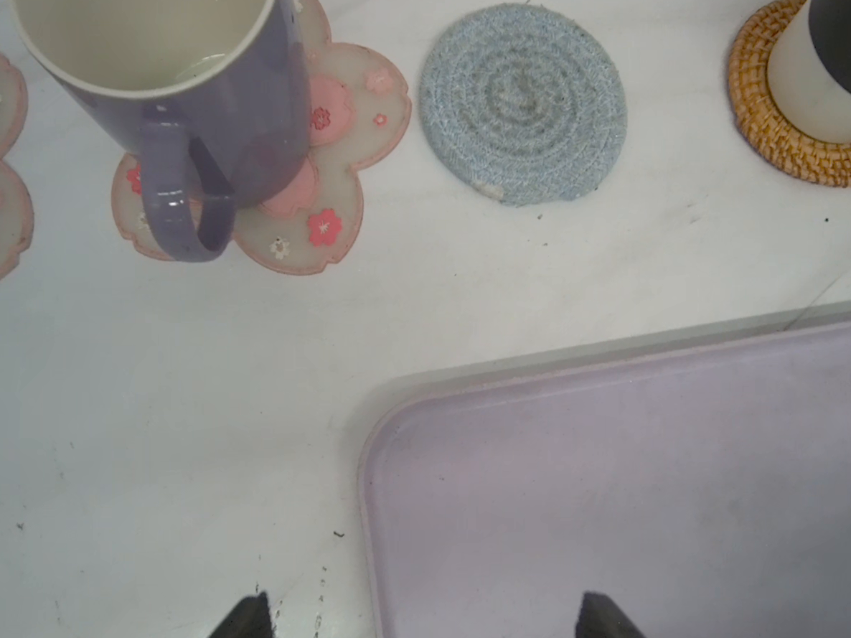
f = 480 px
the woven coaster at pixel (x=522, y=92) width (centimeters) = 10.7
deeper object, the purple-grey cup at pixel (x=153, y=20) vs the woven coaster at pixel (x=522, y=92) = woven coaster
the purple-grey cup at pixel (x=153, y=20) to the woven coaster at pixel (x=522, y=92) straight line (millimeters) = 171
